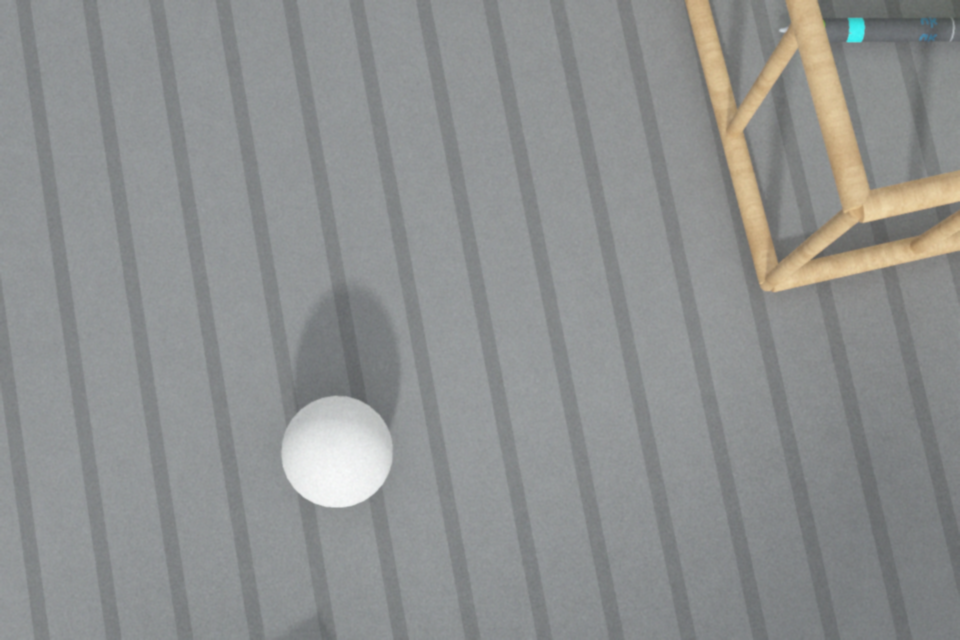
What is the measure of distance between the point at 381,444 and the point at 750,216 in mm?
144

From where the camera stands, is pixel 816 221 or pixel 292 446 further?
pixel 816 221

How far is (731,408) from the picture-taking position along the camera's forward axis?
0.433m

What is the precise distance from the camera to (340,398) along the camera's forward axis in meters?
0.410

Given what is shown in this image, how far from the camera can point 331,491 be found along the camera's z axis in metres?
0.400

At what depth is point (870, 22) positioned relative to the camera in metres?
0.444

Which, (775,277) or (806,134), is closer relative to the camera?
(775,277)

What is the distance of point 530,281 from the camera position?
1.441 ft

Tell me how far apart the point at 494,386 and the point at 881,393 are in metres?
0.128

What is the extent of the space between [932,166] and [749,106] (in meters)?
0.082

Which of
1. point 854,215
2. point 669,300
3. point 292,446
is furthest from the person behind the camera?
point 669,300

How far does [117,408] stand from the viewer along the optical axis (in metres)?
0.434

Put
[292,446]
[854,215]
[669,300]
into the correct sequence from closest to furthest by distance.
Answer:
1. [854,215]
2. [292,446]
3. [669,300]

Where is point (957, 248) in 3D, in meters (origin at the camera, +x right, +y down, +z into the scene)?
(0.158, -0.024, 0.433)

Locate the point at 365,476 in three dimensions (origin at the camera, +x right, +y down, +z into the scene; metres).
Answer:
(-0.035, 0.048, 0.401)

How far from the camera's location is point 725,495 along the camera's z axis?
0.428 meters

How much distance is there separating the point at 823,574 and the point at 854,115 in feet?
0.510

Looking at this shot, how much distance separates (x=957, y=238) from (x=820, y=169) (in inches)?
1.97

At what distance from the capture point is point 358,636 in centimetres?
42.2

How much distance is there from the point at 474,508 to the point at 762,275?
12.2 cm

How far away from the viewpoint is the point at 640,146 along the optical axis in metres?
0.446

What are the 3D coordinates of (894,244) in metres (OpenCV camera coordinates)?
(0.137, -0.025, 0.432)
